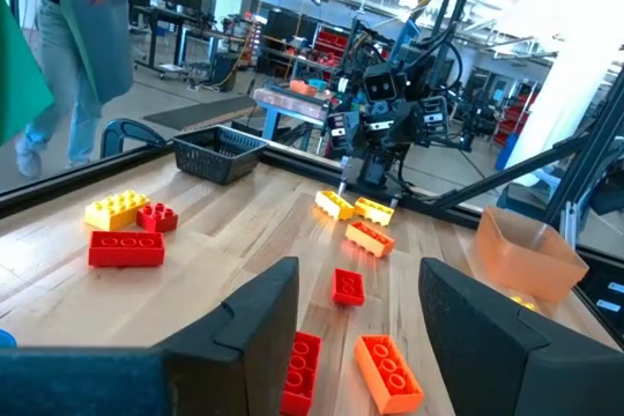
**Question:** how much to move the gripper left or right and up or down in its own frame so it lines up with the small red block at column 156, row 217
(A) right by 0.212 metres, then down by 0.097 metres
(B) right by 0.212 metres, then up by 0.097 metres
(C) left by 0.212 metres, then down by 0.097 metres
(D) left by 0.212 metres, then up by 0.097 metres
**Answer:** (C)

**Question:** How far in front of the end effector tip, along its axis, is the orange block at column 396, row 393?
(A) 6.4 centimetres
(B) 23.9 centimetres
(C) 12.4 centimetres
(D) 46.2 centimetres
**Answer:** (C)

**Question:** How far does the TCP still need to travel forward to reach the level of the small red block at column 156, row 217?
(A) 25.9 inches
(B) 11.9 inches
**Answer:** (B)

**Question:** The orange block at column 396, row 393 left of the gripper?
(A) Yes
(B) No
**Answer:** (B)

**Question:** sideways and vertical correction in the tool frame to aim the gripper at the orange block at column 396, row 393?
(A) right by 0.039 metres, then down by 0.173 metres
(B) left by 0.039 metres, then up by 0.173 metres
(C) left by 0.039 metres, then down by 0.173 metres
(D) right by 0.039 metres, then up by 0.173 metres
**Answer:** (A)

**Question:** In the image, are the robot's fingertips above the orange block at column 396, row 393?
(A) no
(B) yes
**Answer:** (B)

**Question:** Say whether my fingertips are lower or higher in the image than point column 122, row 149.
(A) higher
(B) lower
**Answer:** (B)

